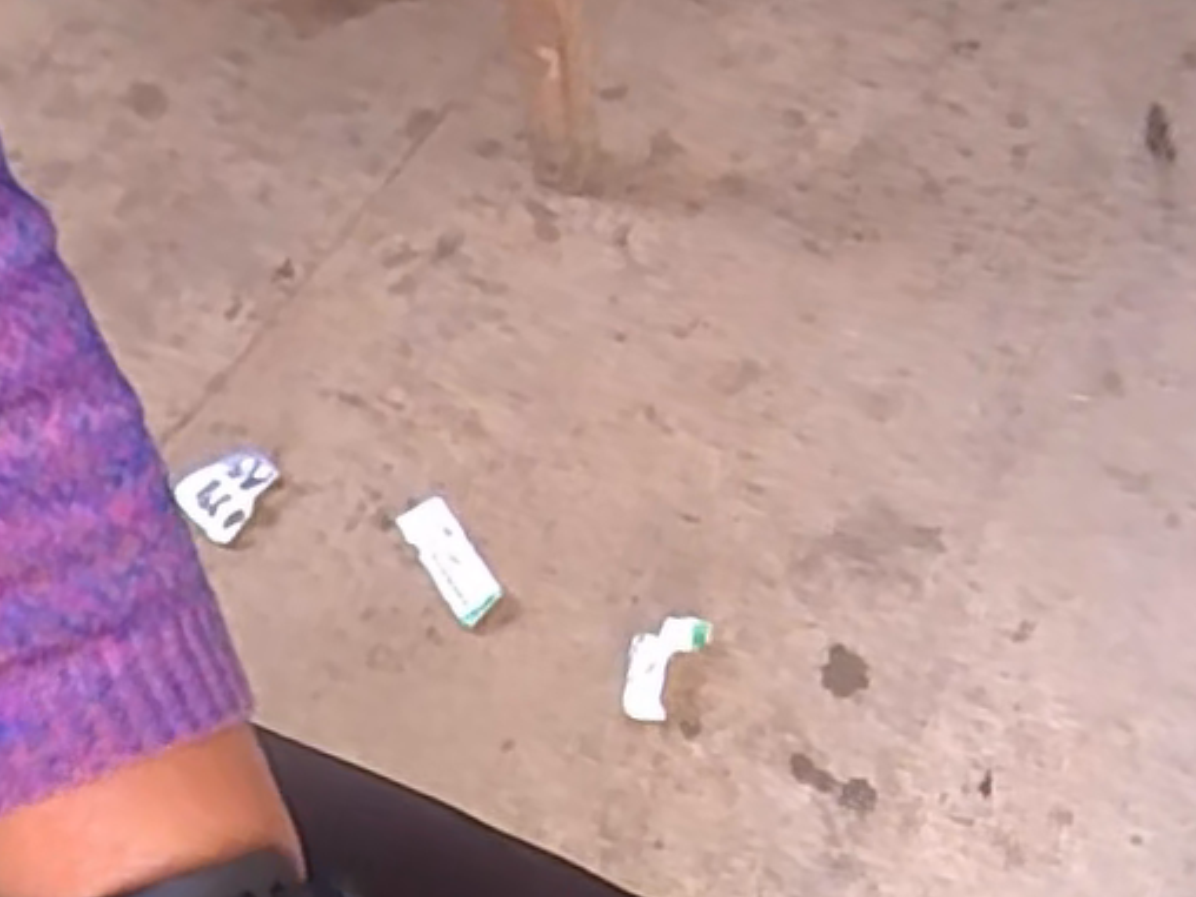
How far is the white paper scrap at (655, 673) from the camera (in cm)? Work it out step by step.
Endpoints: (691, 615), (630, 720)
Physical size ≈ 6.7 cm
Size in the image = sqrt((691 - 630)^2 + (720 - 615)^2) = 121 px
Focal length ≈ 1430 px
Distance from the camera = focal length * physical size / size in the image = 1430 * 6.7 / 121 = 79.2 cm
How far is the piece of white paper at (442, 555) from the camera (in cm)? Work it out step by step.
Endpoints: (414, 505), (487, 618)
Physical size ≈ 8.0 cm
Size in the image = sqrt((487 - 414)^2 + (618 - 505)^2) = 135 px
Distance from the camera = focal length * physical size / size in the image = 1430 * 8.0 / 135 = 84.7 cm
